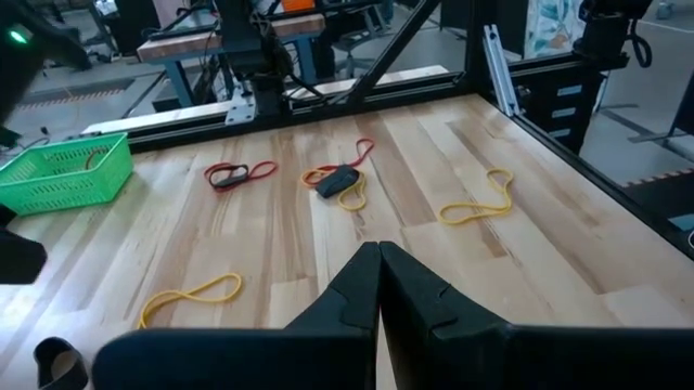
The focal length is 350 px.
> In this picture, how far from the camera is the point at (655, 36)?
Approximately 308.5 centimetres
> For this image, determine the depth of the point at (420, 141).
Approximately 50.6 centimetres
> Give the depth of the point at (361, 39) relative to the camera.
Approximately 285.5 centimetres
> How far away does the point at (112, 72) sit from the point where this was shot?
Approximately 444.0 centimetres
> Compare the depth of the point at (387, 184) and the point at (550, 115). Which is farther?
The point at (550, 115)
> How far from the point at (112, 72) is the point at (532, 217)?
Approximately 544.8 centimetres
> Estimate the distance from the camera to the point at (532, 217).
Approximately 35.6 centimetres
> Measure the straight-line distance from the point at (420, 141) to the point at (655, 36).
Approximately 391.3 centimetres
